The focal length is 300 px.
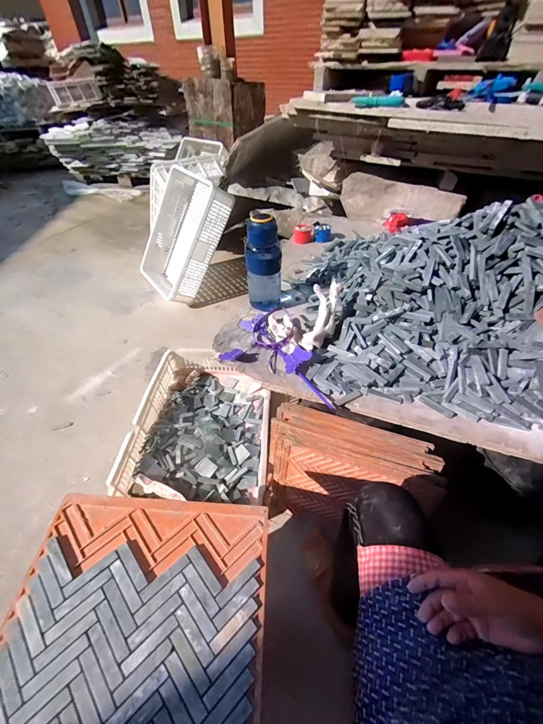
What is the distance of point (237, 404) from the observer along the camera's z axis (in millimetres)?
1107

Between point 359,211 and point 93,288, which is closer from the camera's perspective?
point 359,211

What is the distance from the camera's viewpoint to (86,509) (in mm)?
429

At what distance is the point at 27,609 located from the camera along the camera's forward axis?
13.80 inches

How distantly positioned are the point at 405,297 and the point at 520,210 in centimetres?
28.1

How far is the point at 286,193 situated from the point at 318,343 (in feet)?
3.272

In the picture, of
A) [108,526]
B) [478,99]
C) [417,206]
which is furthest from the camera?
[417,206]

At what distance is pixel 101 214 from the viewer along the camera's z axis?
2.265m

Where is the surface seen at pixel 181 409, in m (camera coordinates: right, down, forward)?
(-0.318, 0.167, 1.068)

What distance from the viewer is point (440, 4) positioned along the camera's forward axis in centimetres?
70.5

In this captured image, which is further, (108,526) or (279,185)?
(279,185)

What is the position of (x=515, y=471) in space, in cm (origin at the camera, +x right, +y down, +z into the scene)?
(63.1, 28.3, 78.1)

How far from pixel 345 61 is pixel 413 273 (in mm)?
772

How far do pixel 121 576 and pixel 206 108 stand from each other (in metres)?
2.331

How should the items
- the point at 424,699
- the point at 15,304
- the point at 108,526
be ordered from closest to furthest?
the point at 424,699
the point at 108,526
the point at 15,304

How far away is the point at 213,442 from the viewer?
0.951 m

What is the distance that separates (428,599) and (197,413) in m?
0.836

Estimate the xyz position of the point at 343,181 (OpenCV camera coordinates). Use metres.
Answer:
(0.284, -0.707, 1.183)

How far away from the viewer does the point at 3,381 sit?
1.194m

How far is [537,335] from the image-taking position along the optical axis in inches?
22.72

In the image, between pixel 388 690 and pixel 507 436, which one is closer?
pixel 388 690

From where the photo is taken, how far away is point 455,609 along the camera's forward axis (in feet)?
1.118

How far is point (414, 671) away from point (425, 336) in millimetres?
502
